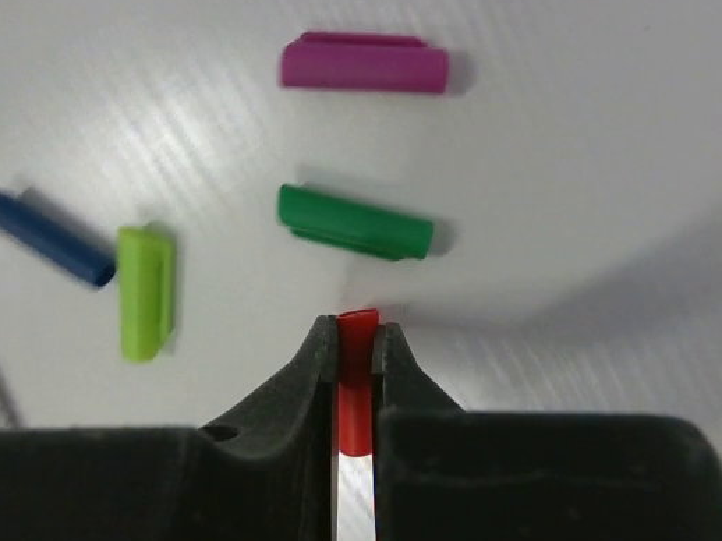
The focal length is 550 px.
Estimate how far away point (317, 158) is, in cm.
15.0
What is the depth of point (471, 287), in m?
0.15
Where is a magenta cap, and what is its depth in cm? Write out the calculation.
Pixel: (368, 62)
Edge pixels: (282, 58), (448, 66)
Apparent size = sqrt((448 - 282)^2 + (66 - 58)^2) = 166 px
Actual size ≈ 4.1 cm
Distance from the camera = focal length * actual size / apparent size = 550 * 4.1 / 166 = 13.6 cm
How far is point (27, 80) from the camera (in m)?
0.16
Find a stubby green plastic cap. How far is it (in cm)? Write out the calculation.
Pixel: (322, 218)
Edge pixels: (278, 205), (430, 246)
Apparent size = sqrt((430 - 278)^2 + (246 - 205)^2) = 157 px
Actual size ≈ 4.2 cm
Distance from the camera = focal length * actual size / apparent size = 550 * 4.2 / 157 = 14.7 cm
